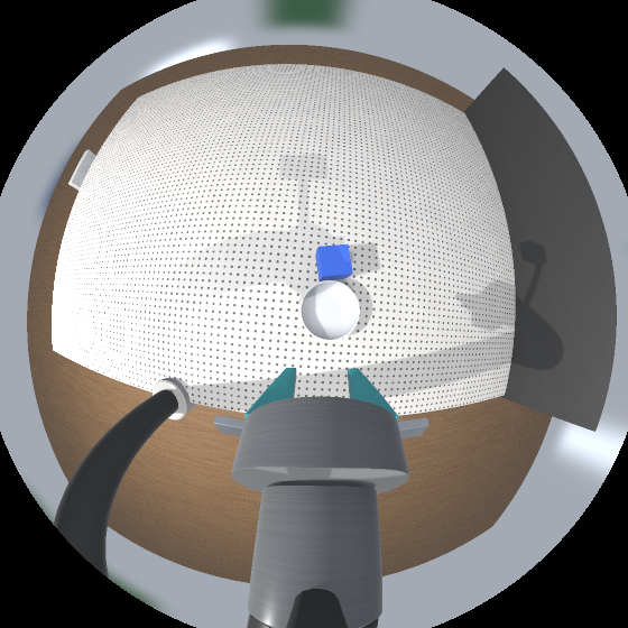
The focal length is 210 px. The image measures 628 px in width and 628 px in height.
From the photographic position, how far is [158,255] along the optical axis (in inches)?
13.61

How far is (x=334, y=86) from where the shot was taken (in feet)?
1.26

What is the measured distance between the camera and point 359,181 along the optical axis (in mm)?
382

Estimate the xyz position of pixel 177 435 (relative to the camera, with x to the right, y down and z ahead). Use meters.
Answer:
(-1.051, 0.938, 1.175)

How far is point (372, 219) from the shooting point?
1.256 ft

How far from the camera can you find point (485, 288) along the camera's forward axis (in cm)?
40.7

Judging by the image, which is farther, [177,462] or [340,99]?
[177,462]

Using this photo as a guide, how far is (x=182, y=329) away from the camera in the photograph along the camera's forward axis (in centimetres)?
35.0

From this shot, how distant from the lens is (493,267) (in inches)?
16.24

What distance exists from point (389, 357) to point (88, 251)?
836 millimetres

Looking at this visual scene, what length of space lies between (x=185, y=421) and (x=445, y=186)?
6.165 feet

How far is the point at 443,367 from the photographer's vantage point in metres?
0.39

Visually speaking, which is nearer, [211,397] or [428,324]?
[211,397]

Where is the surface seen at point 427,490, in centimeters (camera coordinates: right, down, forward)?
(115.2, 178.8, 134.4)

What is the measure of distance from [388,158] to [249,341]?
52.5 centimetres

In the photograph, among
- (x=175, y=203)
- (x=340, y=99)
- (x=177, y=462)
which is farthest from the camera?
(x=177, y=462)

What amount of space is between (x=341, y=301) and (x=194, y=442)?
62.97 inches

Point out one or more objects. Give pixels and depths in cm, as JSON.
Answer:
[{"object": "bowl", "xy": [329, 311], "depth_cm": 36.9}, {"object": "block", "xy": [333, 262], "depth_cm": 32.4}]
